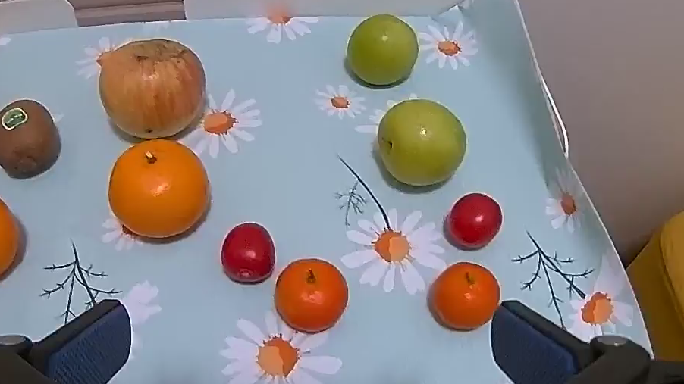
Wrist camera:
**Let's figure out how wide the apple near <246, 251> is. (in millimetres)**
31

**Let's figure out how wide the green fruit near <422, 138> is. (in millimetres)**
56

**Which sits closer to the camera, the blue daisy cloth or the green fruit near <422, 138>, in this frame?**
blue daisy cloth

